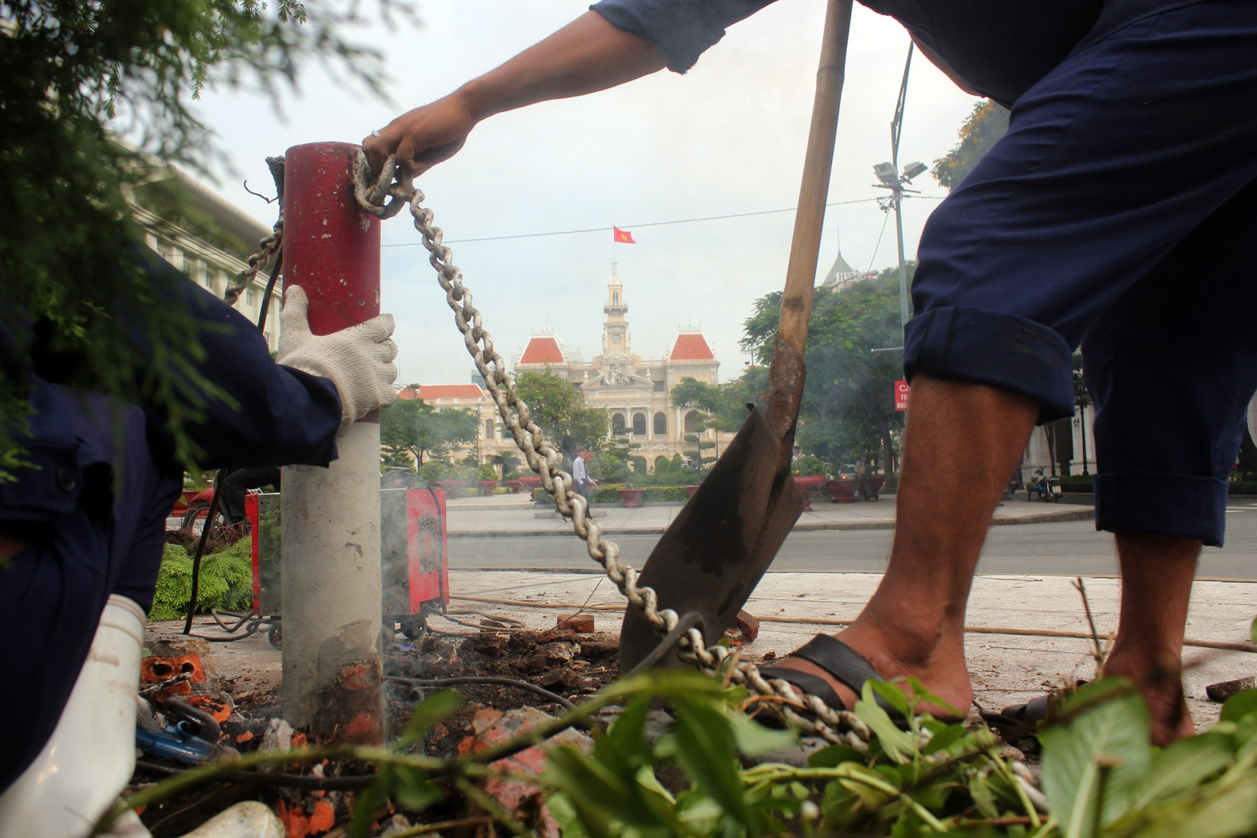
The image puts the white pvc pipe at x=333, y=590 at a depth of 133.4 centimetres.
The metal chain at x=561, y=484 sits 109.5 centimetres from the camera.
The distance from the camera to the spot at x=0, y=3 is 60.0 centimetres.
